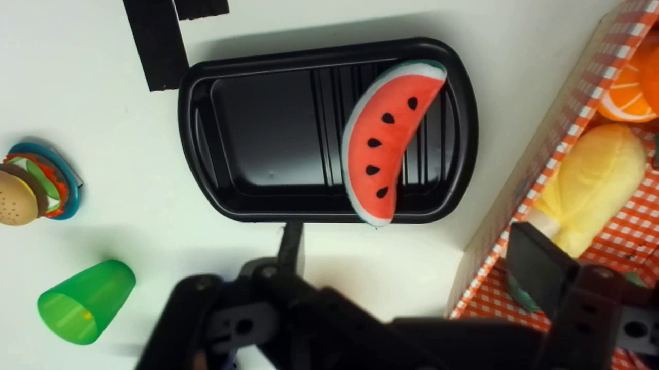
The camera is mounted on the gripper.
the spot at column 238, row 194 distance from lens: 385 millimeters
distance camera to the spot at column 528, row 24: 273 millimeters
the spot at column 398, row 240 distance to camera: 376 millimeters
